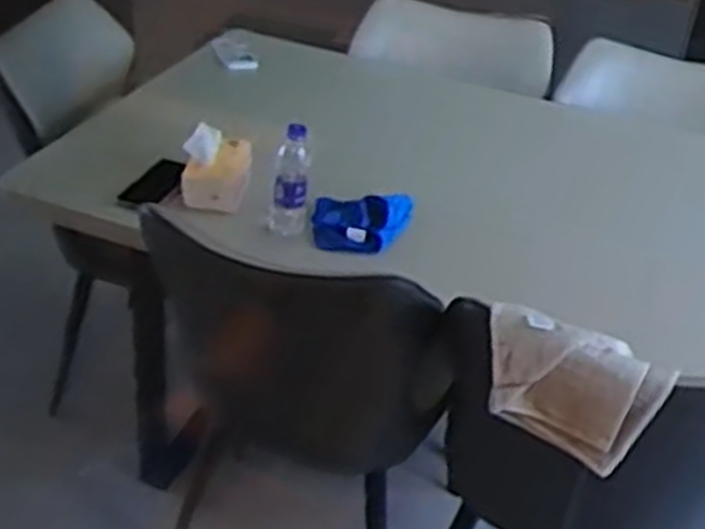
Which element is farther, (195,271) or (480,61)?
(480,61)

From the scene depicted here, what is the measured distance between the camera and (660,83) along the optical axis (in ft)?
6.796

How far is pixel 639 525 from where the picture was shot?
1398 millimetres

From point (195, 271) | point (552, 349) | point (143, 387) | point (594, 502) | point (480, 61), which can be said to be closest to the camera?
point (552, 349)

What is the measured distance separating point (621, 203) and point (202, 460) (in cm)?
106.8

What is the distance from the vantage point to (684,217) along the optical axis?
2130mm

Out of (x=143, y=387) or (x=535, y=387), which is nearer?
(x=535, y=387)

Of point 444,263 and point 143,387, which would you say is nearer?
point 143,387

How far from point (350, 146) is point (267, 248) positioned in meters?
0.658

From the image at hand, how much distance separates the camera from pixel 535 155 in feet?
7.071

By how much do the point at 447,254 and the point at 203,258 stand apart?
2.423 feet

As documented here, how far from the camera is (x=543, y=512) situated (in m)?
1.475

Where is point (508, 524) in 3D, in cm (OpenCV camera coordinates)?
(25.0, 41.6, 155.1)

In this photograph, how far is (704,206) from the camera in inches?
82.98

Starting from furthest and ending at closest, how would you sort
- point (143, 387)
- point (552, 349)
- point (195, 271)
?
point (143, 387), point (195, 271), point (552, 349)

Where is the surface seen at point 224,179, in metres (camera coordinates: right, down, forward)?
(-0.207, -0.137, 1.572)

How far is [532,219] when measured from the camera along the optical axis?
7.236 feet

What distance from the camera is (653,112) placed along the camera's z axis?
2094 mm

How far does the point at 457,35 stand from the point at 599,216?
1.684 feet

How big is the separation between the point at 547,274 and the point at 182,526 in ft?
3.229

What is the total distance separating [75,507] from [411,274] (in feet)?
2.913

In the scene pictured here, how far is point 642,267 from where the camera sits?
7.178 ft

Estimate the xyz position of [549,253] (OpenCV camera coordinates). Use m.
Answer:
(0.451, -0.026, 2.219)
